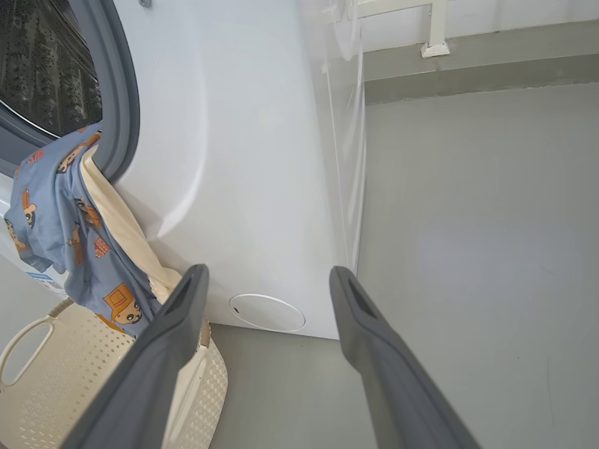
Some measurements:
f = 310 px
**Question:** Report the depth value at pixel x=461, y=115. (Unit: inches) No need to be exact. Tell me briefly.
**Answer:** Pixel x=461, y=115 has a depth from the camera of 30 inches.

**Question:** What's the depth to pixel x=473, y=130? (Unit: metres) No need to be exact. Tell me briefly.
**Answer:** Seen from the camera, pixel x=473, y=130 lies at a depth of 0.72 metres.

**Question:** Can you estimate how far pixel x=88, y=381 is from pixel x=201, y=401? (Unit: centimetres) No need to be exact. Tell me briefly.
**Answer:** The distance from pixel x=201, y=401 to pixel x=88, y=381 is 27 centimetres.

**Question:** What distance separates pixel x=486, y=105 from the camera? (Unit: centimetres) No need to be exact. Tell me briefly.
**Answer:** In camera coordinates, pixel x=486, y=105 has a depth of 77 centimetres.

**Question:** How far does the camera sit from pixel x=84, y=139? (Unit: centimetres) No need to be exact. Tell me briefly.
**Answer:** The distance from the camera to pixel x=84, y=139 is 32 centimetres.

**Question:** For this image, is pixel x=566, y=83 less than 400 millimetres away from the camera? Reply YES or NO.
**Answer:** NO

